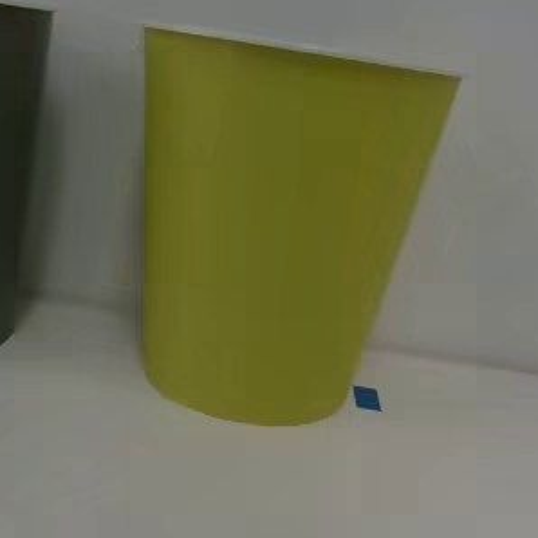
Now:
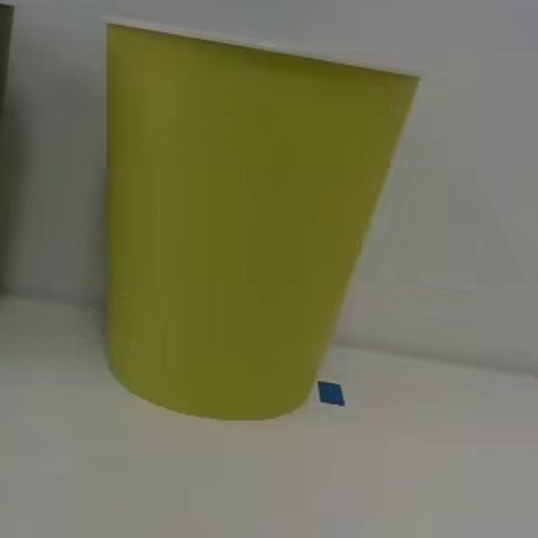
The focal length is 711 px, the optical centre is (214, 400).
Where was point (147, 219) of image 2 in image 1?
[183, 223]
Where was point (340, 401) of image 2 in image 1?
[376, 406]
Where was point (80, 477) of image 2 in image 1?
[114, 481]
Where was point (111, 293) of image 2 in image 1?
[145, 297]
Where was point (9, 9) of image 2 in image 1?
[48, 15]
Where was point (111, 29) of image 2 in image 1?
[149, 34]
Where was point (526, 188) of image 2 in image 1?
out of view
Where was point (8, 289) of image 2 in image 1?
[44, 294]
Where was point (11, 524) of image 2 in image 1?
[46, 528]
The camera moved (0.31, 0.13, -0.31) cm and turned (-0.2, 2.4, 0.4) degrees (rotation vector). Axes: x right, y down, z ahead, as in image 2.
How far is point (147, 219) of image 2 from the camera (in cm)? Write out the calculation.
Match in image 1: (183, 223)
Lens distortion: small
With the camera's turn undone = (183, 223) rotated by (0.2, -2.4, -0.4) degrees = (152, 220)
Parallax in x = 152 - 147 = 5 px, too small to triangulate
Estimated depth ~ 42.8 cm
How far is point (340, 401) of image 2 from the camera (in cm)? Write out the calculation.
Match in image 1: (376, 406)
Lens distortion: small
With the camera's turn undone = (376, 406) rotated by (0.2, -2.4, -0.4) degrees = (345, 402)
Parallax in x = 345 - 340 = 5 px, too small to triangulate
Estimated depth ~ 53.8 cm
